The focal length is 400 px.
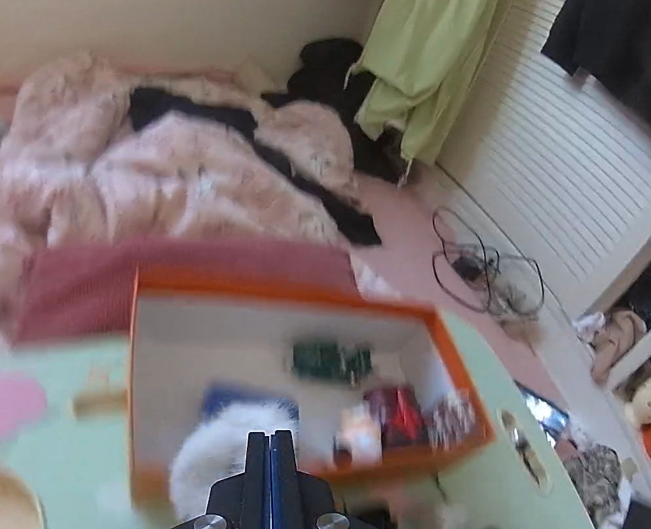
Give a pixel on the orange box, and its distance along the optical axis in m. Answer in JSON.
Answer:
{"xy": [454, 354], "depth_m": 0.297}

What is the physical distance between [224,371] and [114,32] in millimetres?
1225

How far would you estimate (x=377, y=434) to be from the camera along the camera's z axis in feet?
0.845

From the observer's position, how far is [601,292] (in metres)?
0.715

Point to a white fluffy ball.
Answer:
[232, 449]

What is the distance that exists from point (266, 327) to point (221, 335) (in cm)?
3.4

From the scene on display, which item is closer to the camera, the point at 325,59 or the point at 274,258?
the point at 274,258

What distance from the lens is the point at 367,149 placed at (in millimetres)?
1112

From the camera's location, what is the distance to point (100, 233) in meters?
0.424

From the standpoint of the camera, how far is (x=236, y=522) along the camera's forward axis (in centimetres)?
7.1

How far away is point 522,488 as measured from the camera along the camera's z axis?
0.305 m

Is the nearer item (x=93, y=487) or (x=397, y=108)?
(x=93, y=487)

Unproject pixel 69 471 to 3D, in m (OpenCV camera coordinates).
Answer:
(-0.150, 0.118, 0.180)

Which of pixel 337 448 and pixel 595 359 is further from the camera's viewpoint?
pixel 595 359

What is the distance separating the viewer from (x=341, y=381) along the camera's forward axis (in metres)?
0.310

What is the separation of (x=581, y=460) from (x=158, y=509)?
0.752 m

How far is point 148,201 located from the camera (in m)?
0.479

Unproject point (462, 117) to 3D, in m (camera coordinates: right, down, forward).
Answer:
(0.385, -0.417, 1.032)

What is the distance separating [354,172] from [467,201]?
31.9 cm
